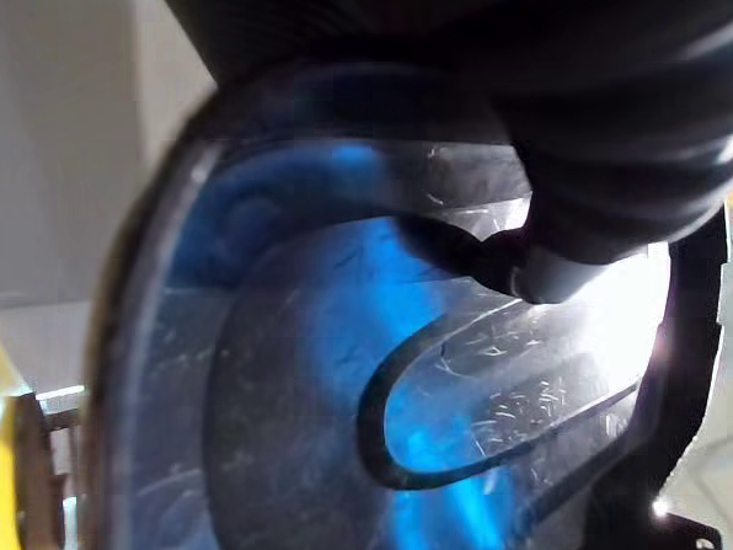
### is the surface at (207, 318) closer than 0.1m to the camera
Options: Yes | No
Yes

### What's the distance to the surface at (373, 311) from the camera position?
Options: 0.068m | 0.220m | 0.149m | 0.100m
0.100m

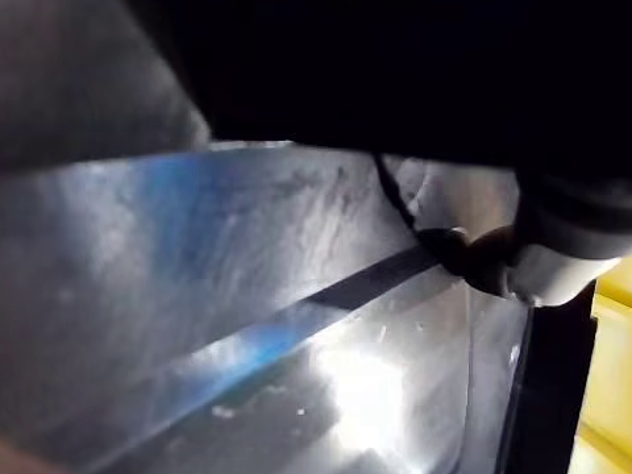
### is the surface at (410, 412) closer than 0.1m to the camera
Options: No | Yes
No

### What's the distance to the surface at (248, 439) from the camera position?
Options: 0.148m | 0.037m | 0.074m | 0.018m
0.148m

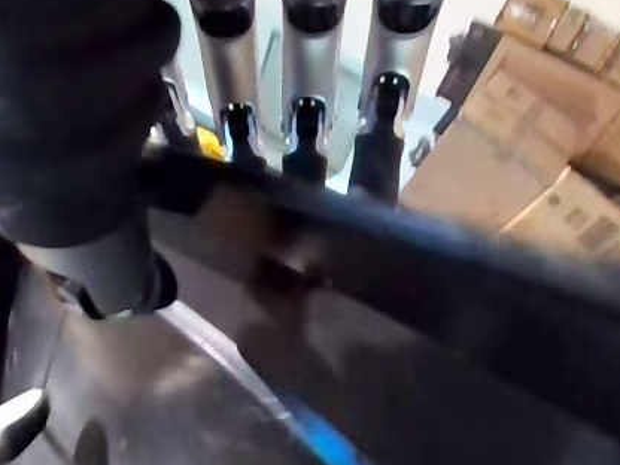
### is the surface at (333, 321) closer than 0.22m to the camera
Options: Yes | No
Yes

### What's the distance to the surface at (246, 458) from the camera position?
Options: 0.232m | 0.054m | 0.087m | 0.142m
0.142m

